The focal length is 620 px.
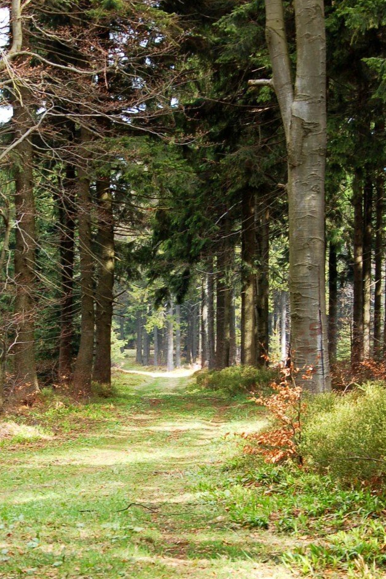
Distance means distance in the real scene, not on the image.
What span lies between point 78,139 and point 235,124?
4.69 meters

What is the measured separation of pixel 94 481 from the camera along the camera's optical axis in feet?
27.8

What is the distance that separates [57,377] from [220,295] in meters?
8.85

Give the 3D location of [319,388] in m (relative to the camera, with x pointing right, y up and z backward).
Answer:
(1.88, -1.50, -9.24)

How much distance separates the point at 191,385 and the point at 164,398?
6155 millimetres

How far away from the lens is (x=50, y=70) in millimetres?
16191

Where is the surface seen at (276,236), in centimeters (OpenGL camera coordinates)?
(302, 189, -2317)

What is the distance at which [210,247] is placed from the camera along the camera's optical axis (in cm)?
2290

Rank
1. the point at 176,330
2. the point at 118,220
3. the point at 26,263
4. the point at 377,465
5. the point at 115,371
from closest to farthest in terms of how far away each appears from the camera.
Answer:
the point at 377,465, the point at 26,263, the point at 118,220, the point at 115,371, the point at 176,330

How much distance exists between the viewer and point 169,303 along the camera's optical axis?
123 feet

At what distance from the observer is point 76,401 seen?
17.2 meters

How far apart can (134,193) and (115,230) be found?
1445 mm

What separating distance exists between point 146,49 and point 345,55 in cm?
554

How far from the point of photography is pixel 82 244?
18239 millimetres

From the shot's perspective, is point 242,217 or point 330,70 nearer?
point 330,70

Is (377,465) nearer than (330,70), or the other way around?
(377,465)

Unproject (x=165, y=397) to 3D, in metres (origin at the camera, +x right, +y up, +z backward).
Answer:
(-1.03, -3.97, -22.30)

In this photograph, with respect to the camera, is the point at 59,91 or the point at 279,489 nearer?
the point at 279,489

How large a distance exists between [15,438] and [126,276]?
11.9 m

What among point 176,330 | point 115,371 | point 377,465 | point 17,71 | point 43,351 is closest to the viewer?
point 377,465

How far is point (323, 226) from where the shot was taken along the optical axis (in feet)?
31.0

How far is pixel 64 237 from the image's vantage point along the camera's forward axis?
2046 cm

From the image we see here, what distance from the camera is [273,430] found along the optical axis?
8.94 m
